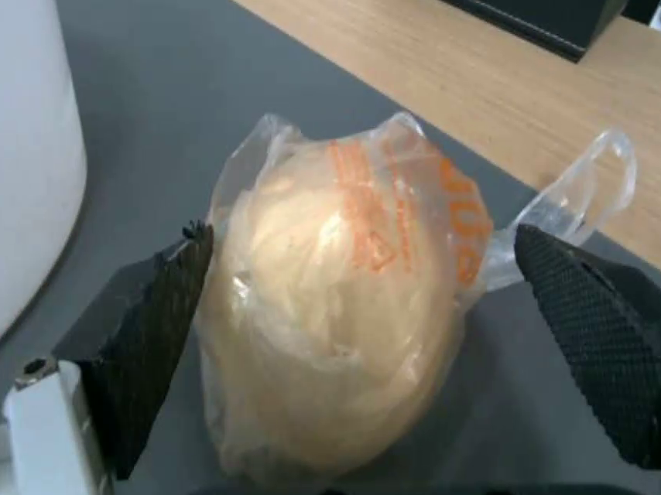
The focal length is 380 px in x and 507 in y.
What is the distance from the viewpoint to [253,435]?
100 millimetres

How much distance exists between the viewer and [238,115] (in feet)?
0.64

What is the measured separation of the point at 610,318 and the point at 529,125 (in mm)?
139

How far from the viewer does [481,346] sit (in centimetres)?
12.7

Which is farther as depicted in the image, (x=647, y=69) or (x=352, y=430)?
(x=647, y=69)

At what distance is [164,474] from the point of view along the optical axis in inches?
4.10

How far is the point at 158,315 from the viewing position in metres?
0.09

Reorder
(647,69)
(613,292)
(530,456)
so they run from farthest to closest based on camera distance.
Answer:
(647,69) → (530,456) → (613,292)

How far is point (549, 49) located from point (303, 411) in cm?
26.3

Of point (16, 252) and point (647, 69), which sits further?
point (647, 69)

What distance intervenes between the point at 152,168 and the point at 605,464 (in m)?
0.19

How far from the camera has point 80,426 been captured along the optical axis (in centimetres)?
6.7

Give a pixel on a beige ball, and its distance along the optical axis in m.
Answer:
(339, 308), 0.090 m

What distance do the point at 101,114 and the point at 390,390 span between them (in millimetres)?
184

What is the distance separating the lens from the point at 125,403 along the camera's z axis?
0.254 feet

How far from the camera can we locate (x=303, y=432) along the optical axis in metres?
0.10

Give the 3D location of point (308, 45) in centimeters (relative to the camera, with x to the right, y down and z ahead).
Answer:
(-1.4, -9.9, 24.0)

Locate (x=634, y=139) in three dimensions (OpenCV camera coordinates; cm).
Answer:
(16.6, -4.4, 19.5)
